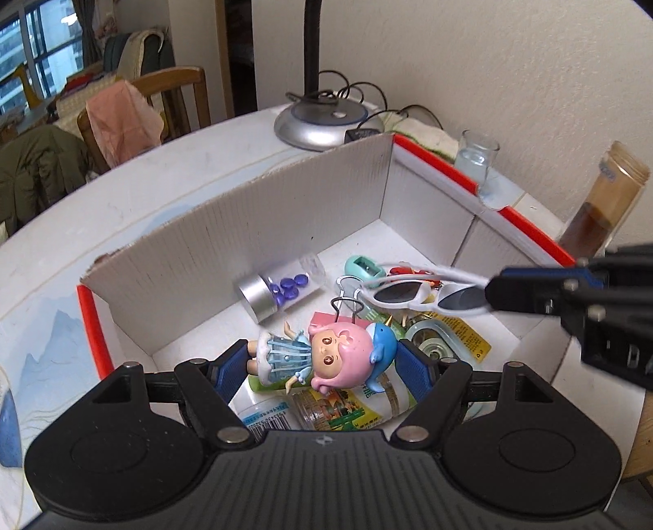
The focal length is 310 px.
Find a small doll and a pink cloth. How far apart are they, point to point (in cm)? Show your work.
Small doll: pixel (338, 352), depth ≈ 13.3 cm
Pink cloth: pixel (125, 126), depth ≈ 74.5 cm
Gap in the image plane ≈ 81.0 cm
Depth gap = 74.5 - 13.3 = 61.2 cm
Distance = √(gap in the image plane² + depth gap²) = √(81.0² + 61.2²) = 101.5 cm
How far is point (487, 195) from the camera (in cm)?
38.0
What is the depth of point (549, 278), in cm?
10.4
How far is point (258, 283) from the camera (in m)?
0.229
